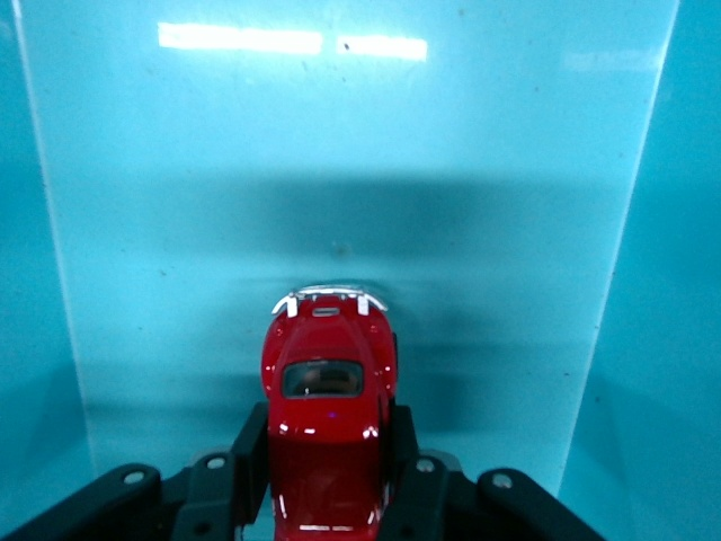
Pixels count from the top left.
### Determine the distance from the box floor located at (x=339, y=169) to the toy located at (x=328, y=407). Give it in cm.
8.4 centimeters

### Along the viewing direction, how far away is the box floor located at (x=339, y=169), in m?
0.160 meters

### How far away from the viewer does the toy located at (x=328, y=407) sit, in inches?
4.9 inches

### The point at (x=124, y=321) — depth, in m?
0.177 meters

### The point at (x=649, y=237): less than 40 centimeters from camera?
yes

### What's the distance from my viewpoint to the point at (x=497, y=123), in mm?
157 millimeters

